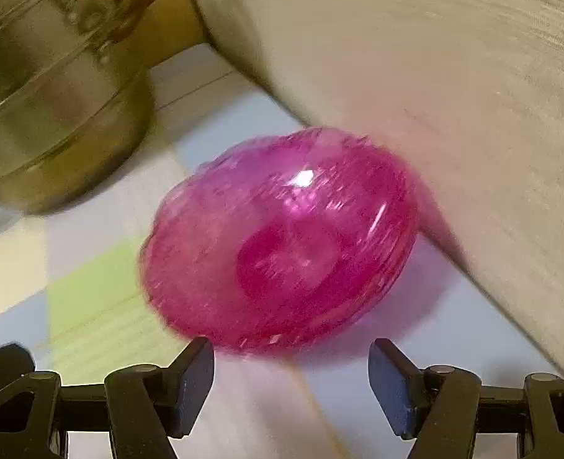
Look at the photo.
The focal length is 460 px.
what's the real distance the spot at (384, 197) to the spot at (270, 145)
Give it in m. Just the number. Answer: 0.108
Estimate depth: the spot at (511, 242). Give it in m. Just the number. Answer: 0.221
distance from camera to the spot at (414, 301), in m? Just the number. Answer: 0.280
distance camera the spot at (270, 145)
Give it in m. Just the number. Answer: 0.352
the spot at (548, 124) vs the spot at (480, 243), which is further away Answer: spot at (480, 243)
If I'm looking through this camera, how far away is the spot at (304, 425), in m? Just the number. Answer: 0.248
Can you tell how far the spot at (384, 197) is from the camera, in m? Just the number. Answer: 0.284
